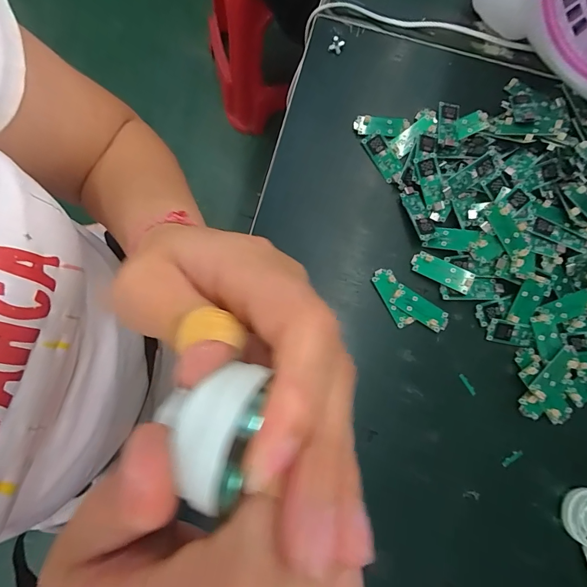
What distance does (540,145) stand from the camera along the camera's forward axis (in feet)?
1.02

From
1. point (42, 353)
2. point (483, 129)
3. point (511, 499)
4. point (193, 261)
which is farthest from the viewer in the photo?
point (483, 129)

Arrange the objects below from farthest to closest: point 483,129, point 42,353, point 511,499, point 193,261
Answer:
1. point 483,129
2. point 511,499
3. point 42,353
4. point 193,261

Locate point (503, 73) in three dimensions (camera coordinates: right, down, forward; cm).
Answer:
(20.9, -21.9, 36.5)

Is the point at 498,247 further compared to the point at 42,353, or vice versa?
the point at 498,247

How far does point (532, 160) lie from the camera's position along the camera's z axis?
31.2 centimetres

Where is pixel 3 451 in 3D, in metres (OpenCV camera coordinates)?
(-0.131, 0.071, 0.166)

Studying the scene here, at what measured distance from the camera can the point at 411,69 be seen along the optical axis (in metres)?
0.37

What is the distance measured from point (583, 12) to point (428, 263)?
0.909ft

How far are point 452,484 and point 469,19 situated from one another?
43.0 centimetres

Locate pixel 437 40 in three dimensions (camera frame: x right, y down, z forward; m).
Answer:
(0.143, -0.251, 0.366)

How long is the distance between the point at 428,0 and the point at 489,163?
0.645 ft

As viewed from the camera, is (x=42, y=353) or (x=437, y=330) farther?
(x=437, y=330)

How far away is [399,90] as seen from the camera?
378mm

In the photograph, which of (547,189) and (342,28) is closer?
(547,189)

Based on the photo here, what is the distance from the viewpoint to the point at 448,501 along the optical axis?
0.29 metres

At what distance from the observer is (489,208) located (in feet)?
0.99

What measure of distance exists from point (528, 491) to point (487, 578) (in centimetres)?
7.3

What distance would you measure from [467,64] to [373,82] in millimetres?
94

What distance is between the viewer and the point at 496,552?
0.28 m

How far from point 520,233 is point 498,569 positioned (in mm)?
263

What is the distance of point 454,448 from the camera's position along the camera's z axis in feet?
0.95

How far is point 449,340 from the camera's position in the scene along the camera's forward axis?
1.006ft
